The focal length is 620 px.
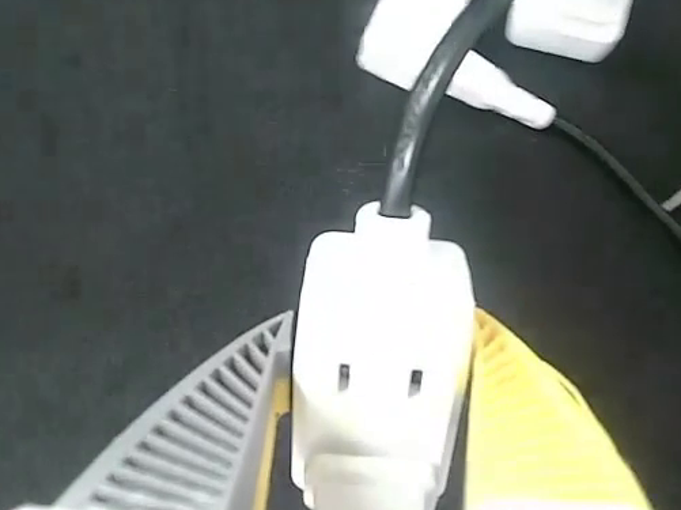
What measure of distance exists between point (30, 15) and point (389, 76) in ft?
0.410

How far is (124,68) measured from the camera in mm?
204

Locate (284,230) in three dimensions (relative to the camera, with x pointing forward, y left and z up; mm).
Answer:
(198, 18, 8)

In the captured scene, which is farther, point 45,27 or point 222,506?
point 45,27

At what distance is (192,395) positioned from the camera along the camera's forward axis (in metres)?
0.102

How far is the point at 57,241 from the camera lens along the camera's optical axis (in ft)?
0.683

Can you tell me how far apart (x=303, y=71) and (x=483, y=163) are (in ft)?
0.210

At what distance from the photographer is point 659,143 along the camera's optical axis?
18.3 cm

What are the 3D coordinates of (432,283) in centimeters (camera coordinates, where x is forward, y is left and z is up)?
(10.7, -1.6, -0.5)

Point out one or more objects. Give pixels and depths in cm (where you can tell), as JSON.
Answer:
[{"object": "white outlet socket", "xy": [378, 367], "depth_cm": 10.7}, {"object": "thick black cable", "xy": [422, 108]}]

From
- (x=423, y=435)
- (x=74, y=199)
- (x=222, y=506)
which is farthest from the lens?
(x=74, y=199)

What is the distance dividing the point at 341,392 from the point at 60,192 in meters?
0.143

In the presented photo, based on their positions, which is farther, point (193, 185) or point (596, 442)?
point (193, 185)

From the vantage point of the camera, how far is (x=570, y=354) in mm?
187

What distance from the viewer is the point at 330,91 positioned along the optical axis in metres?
0.195

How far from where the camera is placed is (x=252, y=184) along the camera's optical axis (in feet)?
0.653

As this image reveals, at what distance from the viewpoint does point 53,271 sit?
208 mm

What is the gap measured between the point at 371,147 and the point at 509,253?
54mm
